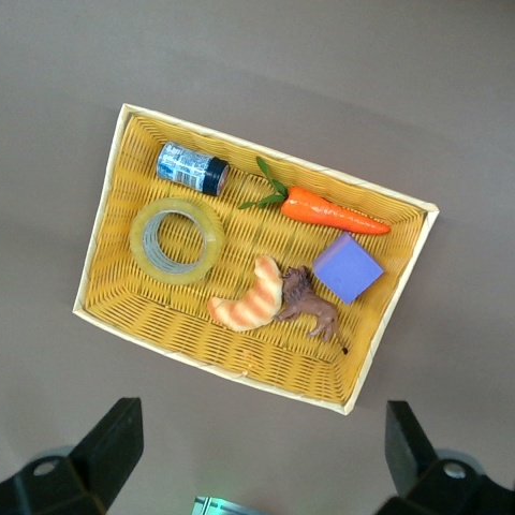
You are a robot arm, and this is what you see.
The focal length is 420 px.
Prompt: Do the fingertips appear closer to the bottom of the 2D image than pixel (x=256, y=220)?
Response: Yes.

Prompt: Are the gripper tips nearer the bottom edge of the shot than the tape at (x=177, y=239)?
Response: Yes.

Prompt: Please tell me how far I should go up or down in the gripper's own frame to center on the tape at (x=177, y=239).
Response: You'd move 0.038 meters up.

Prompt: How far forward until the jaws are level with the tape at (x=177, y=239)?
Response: It's 0.420 meters.

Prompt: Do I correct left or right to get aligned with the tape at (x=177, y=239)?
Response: Left, as far as I can tell.

